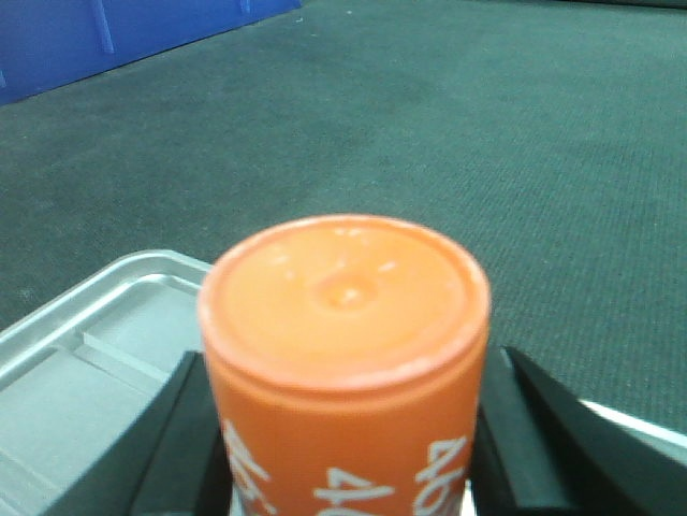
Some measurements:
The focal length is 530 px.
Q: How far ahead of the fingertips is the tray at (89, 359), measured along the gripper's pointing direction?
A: 5.1cm
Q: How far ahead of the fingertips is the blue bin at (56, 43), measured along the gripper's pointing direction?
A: 34.6cm
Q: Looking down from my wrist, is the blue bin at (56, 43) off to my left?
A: yes
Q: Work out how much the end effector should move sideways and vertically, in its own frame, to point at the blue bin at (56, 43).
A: left: 22.0cm; up: 6.4cm
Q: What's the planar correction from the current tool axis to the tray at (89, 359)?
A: left: 8.3cm; down: 2.9cm
